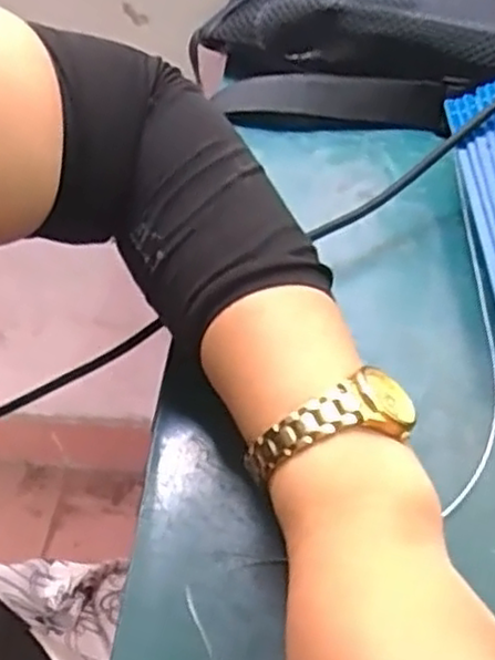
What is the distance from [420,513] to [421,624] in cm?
4.3

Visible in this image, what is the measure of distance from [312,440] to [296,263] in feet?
0.248

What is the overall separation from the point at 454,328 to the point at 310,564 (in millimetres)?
176

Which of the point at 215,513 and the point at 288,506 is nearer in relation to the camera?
the point at 288,506

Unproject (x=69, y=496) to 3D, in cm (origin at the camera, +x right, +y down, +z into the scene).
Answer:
(-29.8, 28.0, 127.1)

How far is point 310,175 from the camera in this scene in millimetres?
455

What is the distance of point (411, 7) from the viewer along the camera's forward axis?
45.6 cm

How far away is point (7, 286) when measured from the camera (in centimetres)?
94.2

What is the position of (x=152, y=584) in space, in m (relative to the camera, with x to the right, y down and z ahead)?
(-0.039, 0.104, 0.310)

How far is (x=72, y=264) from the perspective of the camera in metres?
0.898

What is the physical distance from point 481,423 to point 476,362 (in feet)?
0.105

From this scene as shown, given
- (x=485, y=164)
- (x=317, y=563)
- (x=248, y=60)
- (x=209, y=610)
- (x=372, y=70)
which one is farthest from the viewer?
(x=248, y=60)

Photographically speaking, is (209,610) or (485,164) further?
(485,164)

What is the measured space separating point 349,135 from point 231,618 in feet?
0.985

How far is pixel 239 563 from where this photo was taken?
0.310m

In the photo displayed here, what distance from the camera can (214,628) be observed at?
29.7 cm

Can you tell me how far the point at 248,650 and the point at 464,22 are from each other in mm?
357

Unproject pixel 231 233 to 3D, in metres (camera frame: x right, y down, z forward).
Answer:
(-0.006, -0.038, 0.302)

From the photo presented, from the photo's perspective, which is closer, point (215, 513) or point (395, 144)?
point (215, 513)

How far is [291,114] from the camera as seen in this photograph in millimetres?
481

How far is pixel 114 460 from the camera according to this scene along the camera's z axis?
1.256 metres

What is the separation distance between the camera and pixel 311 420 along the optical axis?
26.0cm

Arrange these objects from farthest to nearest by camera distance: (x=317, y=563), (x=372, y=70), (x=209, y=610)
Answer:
(x=372, y=70), (x=209, y=610), (x=317, y=563)
